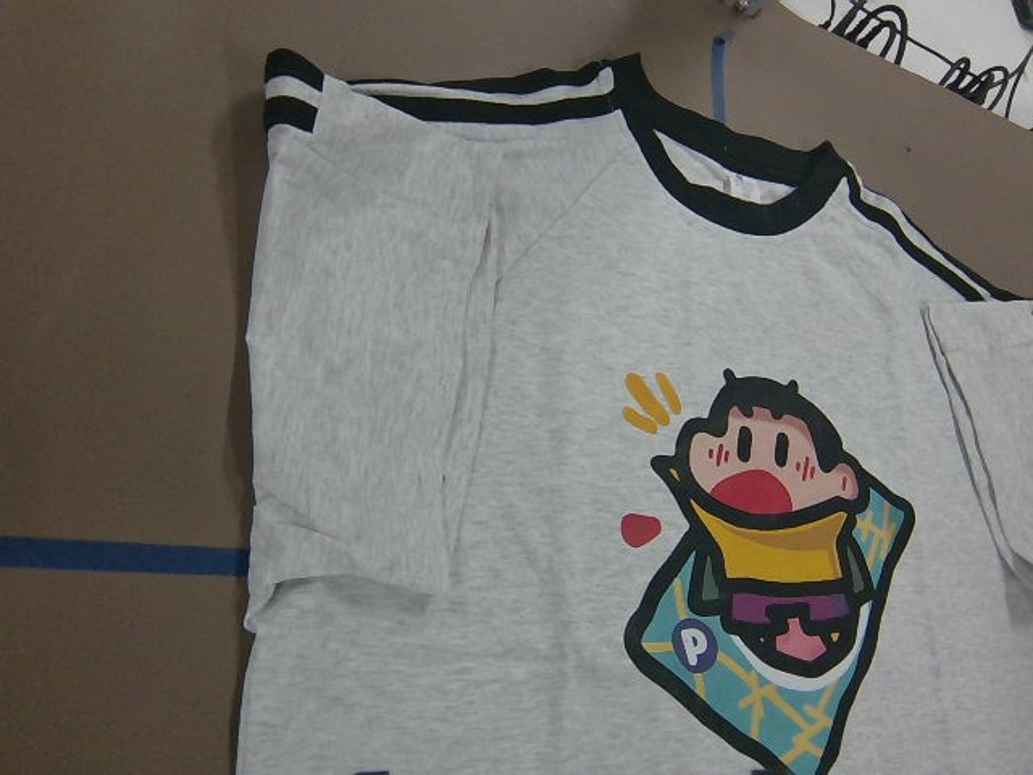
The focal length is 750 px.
> What would you say the width of the sleeve seen at (x=375, y=265) is? Roughly is fine. Spell it out.
Ten centimetres
> Camera distance of the sleeve seen at (x=375, y=265)? Roughly is fine. Spell it out.
Thirty-four centimetres
